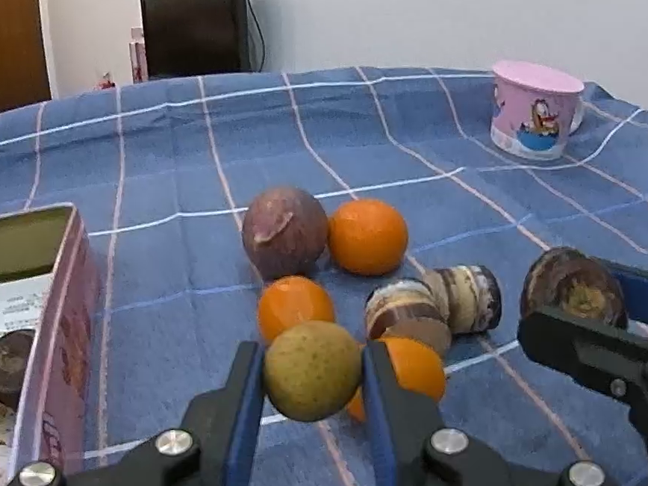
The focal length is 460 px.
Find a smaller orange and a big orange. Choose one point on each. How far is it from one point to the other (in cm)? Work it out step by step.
Smaller orange: pixel (296, 307), depth ≈ 19.1 cm
Big orange: pixel (368, 236), depth ≈ 24.3 cm
Difference across the image ≈ 4.8 cm
Depth difference = 24.3 - 19.1 = 5.2 cm
Distance = sqrt(difference across the image^2 + depth difference^2) = sqrt(4.8^2 + 5.2^2) = 7.1 cm
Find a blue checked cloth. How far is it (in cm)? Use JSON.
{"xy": [587, 208], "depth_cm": 32.8}
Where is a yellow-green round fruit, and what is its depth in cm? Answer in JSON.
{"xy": [312, 370], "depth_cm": 10.6}
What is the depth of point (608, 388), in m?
0.099
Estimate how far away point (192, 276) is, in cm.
25.4
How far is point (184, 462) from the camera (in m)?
0.074
